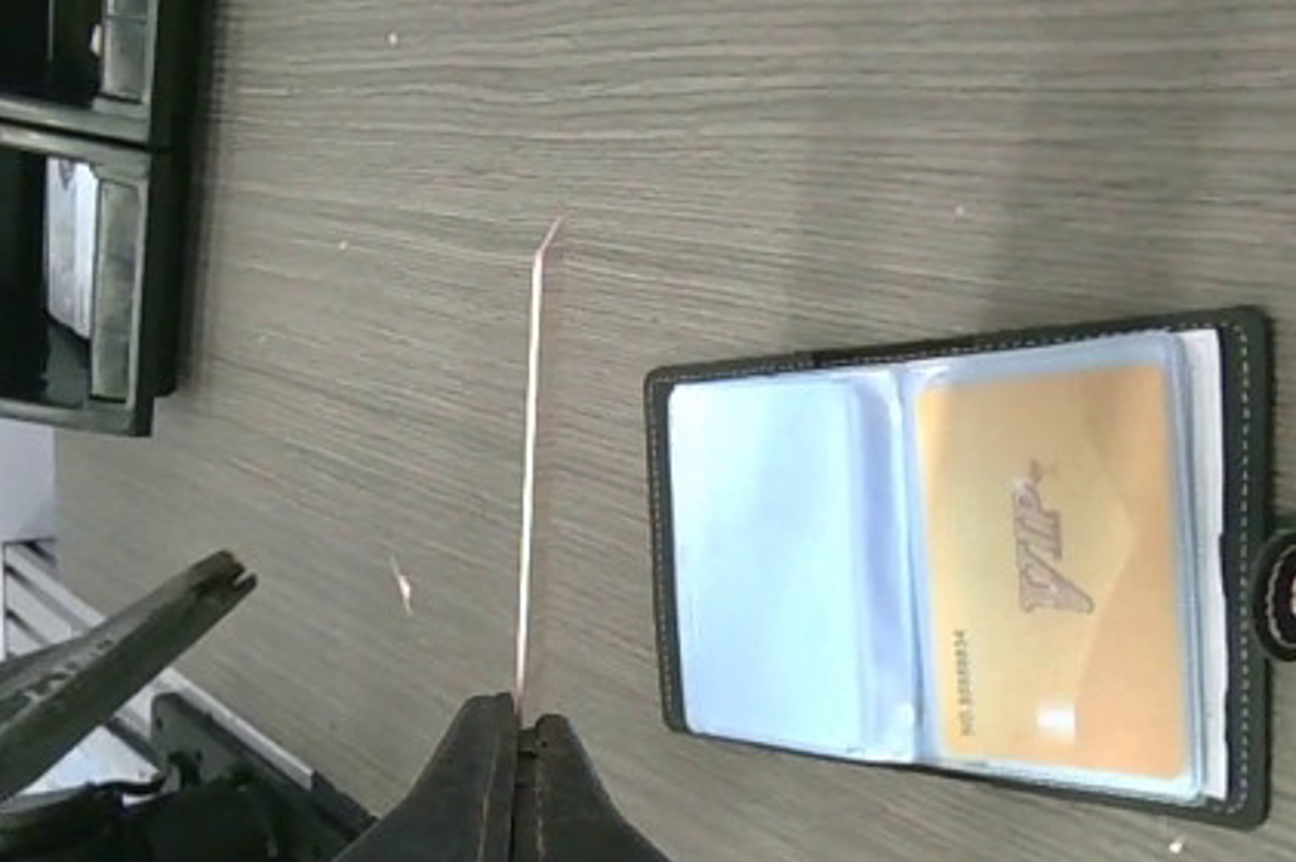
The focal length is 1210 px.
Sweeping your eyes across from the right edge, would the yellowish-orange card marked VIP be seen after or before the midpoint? before
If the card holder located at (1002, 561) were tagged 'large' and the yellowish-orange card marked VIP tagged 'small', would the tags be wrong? no
